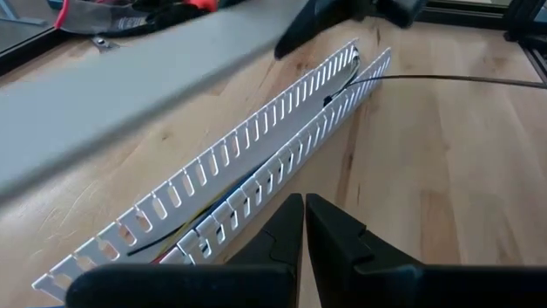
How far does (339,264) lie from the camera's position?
6.5 centimetres

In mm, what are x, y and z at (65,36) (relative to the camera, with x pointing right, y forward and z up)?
(-349, 474, 197)

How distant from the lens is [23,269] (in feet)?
0.68

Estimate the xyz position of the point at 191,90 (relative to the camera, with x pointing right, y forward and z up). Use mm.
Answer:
(-43, 147, 33)

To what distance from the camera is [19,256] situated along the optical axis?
21.3 centimetres

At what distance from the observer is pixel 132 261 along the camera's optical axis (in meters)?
0.20

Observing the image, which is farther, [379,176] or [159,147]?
[159,147]

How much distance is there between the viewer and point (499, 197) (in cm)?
25.0

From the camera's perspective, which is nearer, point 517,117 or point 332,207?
point 332,207

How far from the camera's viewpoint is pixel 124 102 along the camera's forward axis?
0.428 feet

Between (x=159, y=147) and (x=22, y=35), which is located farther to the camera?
(x=22, y=35)

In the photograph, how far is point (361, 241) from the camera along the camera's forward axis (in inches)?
2.62

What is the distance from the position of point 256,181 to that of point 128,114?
0.11m

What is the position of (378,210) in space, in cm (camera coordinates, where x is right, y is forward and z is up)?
(9.0, 24.1, -4.9)

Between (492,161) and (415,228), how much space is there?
0.13m

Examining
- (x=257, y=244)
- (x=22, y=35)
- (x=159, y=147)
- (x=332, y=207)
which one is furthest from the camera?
(x=22, y=35)

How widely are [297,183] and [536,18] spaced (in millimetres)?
536

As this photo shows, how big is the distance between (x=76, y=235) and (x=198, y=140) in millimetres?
137

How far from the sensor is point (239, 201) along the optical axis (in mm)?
208

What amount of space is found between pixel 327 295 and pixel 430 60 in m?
0.45

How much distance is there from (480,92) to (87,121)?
0.43m

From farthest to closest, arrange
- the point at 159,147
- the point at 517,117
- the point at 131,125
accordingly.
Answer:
the point at 517,117 → the point at 159,147 → the point at 131,125

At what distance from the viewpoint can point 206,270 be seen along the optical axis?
0.113 ft
